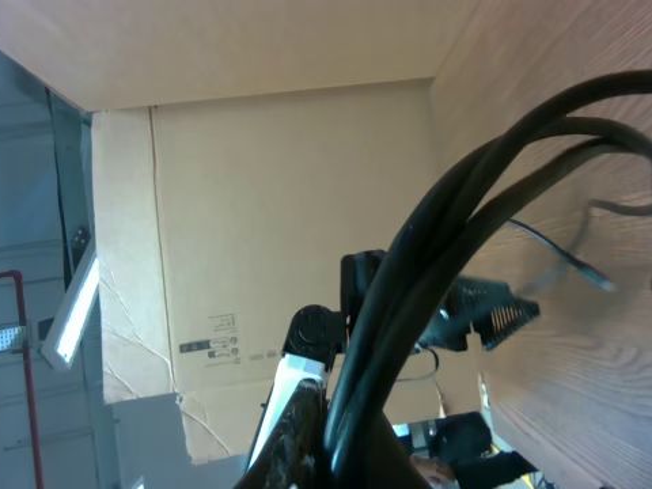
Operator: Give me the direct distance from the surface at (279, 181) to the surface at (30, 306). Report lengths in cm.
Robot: Estimated: 300.7 centimeters.
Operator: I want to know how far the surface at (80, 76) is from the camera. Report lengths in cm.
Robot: 79.6 centimeters.
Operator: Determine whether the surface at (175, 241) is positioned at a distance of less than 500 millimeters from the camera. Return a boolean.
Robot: false
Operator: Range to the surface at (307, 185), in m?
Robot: That's 1.035 meters.
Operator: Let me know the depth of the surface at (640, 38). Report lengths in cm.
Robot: The depth is 39.4 centimeters.
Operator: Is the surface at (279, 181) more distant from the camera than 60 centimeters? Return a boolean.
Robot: true
